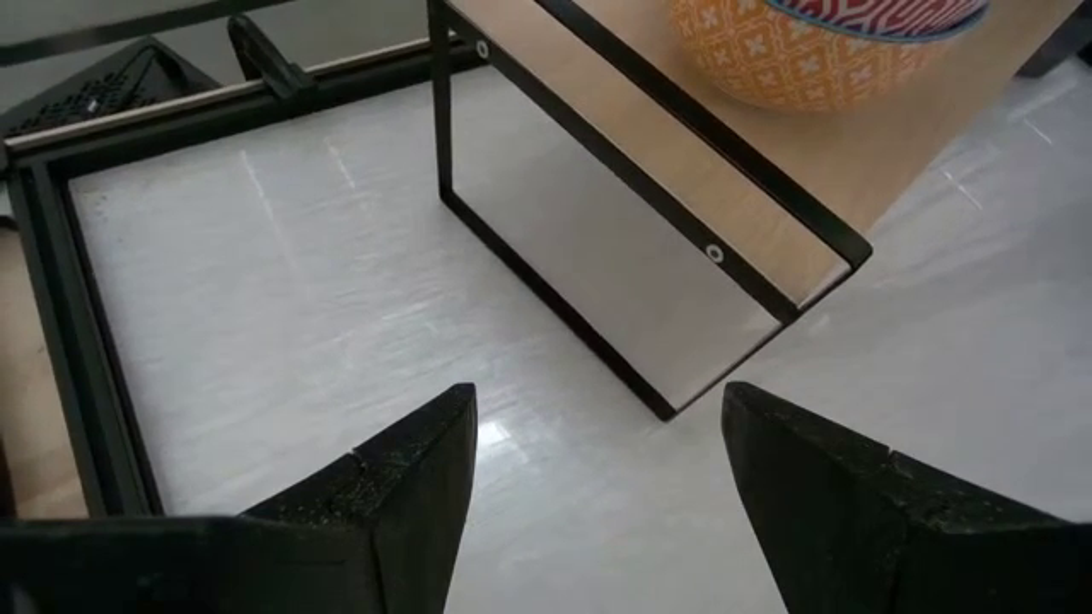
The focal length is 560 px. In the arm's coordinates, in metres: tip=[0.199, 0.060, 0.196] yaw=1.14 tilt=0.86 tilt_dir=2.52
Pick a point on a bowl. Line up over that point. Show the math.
Bowl: at (790, 65)
Going straight down, the gripper lands at: (487, 532)
Offset right in the image ≈ 0.085 m
Offset up in the image ≈ 0.147 m
Image right, in the arm's axes = (cos(yaw), sin(yaw)) = (cos(1.14), sin(1.14)) = (0.418, 0.909)
Image up, in the arm's axes = (-sin(yaw), cos(yaw)) = (-0.909, 0.418)
Move = offset right * image right + offset up * image up = 0.085 * (0.418, 0.909) + 0.147 * (-0.909, 0.418) = (-0.098, 0.139) m
Goal = tip + move = (0.199, 0.060) + (-0.098, 0.139) = (0.101, 0.199) m
Distance to move = sqrt((-0.098)^2 + 0.139^2) = 0.170 m
Lined up to begin with (within 0.02 m)? 0.170 >= 0.02, so no
